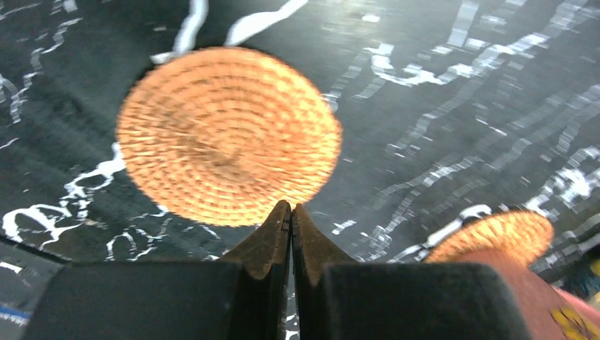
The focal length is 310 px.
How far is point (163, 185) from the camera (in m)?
0.149
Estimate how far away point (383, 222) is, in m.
0.203
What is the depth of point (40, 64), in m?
0.113
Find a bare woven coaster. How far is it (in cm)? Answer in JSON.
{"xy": [230, 127], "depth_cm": 13.7}
